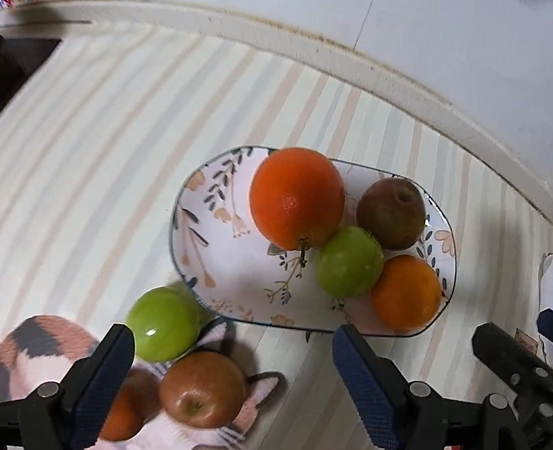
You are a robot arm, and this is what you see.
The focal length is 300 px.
Tell me the distance between the camera and the floral plate seen at (210,250). Answer in millimetres.
254 millimetres

depth check: pixel (395,116) beyond the cat-print mat seen at (42,344)?
Yep

which one closer to camera, the green apple seen at (349,261) or the red-brown apple seen at (203,390)?
The red-brown apple

